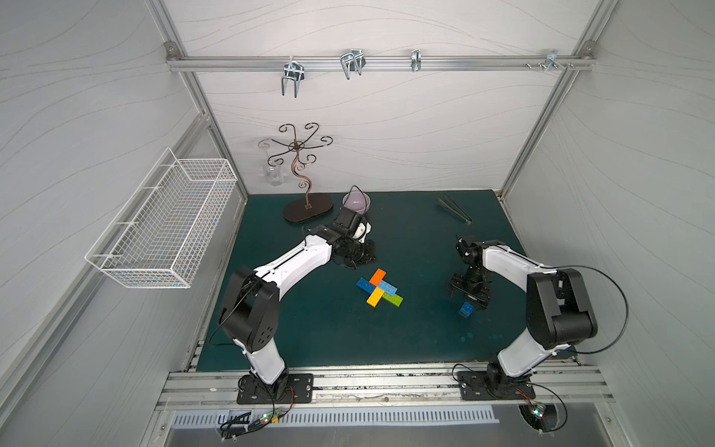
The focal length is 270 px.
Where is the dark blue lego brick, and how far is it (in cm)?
(362, 283), 94.4 cm
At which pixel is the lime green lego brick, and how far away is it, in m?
(397, 300), 0.910 m
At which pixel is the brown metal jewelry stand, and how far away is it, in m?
(298, 212), 1.143 m
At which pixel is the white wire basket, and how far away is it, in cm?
(190, 199), 77.7 cm
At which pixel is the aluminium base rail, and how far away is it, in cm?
(441, 386), 77.1 cm
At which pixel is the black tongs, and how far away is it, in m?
(461, 214), 1.154 m
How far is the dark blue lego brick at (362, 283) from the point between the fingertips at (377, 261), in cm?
12.8
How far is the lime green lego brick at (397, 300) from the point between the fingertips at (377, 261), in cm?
16.2
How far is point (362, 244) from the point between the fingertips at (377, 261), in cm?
10.4
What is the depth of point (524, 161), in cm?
110.9
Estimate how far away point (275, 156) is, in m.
0.90
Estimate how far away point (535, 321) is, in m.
0.50
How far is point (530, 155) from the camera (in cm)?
108.3
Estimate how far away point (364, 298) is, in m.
0.91
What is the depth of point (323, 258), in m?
0.61
